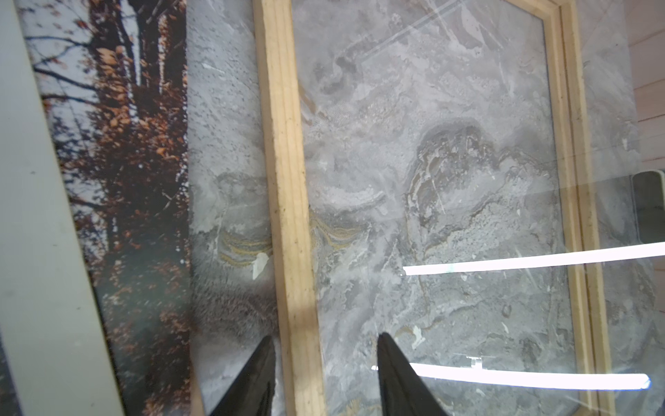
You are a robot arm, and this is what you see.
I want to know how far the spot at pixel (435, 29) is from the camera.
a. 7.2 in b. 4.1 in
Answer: a.
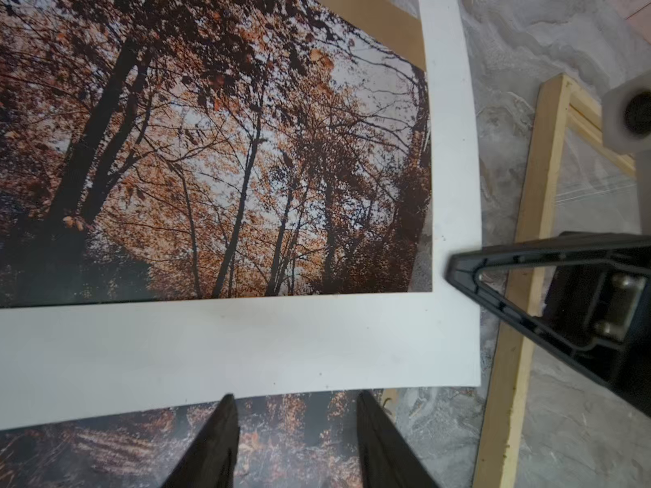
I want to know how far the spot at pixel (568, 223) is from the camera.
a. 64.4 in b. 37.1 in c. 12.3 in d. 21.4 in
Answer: c.
